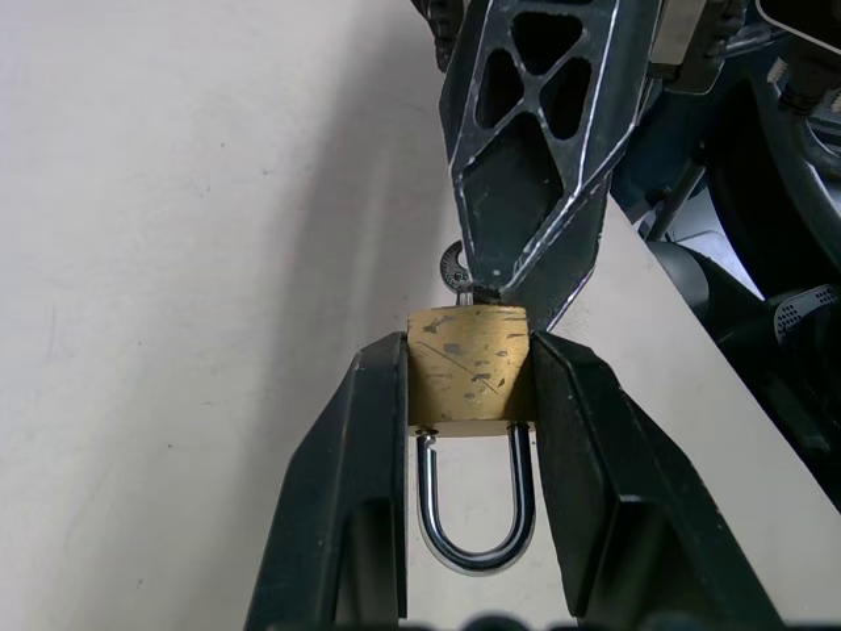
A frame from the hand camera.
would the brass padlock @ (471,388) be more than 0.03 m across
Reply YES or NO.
NO
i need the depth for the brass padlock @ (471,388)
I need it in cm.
about 8.6 cm
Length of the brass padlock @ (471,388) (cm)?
about 4.5 cm
